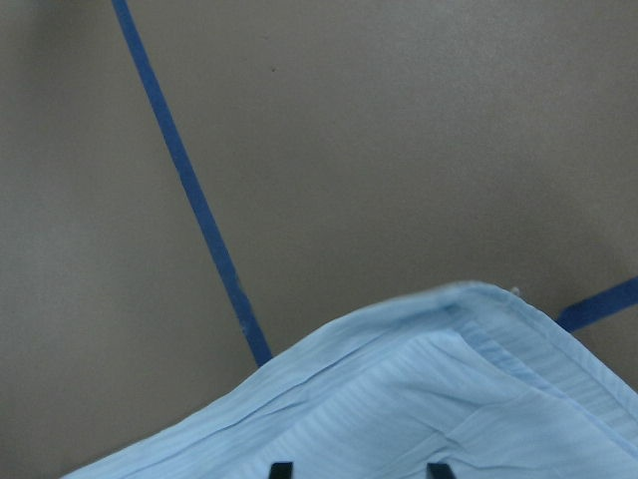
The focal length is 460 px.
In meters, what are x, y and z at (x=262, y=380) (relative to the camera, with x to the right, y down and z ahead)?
(-0.029, 0.072, 0.233)

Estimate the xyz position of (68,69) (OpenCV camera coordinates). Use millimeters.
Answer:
(-171, -114, 312)

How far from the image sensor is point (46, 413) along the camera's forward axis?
27.8 centimetres

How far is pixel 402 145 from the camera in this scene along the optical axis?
0.756ft

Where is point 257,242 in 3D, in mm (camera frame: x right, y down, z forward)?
(-34, 3, 248)

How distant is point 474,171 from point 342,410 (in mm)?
128

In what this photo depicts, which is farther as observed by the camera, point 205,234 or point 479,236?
point 205,234

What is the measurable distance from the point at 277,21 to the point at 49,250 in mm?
202

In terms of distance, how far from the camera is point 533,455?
0.191 meters

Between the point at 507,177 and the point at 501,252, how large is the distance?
0.035 m

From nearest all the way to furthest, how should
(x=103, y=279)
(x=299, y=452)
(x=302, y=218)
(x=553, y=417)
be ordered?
(x=553, y=417), (x=299, y=452), (x=302, y=218), (x=103, y=279)

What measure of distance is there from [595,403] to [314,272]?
5.28 inches

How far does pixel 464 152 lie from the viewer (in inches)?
8.66

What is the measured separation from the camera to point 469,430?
0.196m

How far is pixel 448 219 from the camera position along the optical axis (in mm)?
218

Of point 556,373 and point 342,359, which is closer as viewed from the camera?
point 556,373

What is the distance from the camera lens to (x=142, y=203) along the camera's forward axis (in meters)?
0.277

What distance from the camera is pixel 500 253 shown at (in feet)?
0.682

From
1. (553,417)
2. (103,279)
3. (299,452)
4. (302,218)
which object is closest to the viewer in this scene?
(553,417)

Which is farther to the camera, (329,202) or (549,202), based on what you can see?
(329,202)

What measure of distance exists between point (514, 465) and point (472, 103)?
0.163 meters

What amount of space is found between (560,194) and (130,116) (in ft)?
0.813

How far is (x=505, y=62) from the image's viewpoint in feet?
0.721
